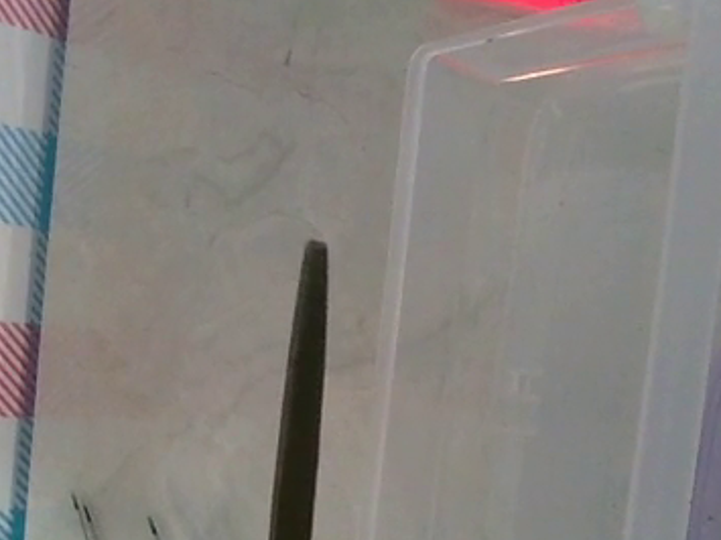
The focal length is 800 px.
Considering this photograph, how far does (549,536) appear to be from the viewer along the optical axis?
0.944 ft

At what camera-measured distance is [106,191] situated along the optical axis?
0.586 m

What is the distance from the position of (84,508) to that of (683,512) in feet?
1.664

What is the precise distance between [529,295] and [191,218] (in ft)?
0.827

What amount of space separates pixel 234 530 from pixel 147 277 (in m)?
0.188

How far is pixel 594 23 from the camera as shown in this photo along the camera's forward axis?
15.6 cm

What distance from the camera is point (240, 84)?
47.1 cm

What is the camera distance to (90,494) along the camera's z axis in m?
0.555

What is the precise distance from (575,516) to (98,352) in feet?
1.287

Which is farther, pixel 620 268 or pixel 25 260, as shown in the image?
pixel 25 260

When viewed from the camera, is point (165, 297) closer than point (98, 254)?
Yes

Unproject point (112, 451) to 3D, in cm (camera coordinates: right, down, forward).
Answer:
(-17.3, 12.7, 53.5)

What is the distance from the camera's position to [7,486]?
689 mm

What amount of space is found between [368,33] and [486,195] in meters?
0.115

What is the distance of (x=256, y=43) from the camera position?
1.519 feet

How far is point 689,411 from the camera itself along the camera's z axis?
14.8cm

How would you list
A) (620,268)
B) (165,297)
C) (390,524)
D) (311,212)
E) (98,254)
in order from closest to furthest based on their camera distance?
1. (390,524)
2. (620,268)
3. (311,212)
4. (165,297)
5. (98,254)

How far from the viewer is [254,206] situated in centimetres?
44.6

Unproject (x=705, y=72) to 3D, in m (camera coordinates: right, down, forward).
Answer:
(0.059, -0.034, 0.149)

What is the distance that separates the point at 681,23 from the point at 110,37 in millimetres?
539

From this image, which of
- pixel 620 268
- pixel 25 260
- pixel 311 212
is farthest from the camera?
pixel 25 260

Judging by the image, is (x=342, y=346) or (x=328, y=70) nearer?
(x=342, y=346)

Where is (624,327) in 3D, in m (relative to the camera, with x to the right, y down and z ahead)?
(0.089, 0.020, 0.280)
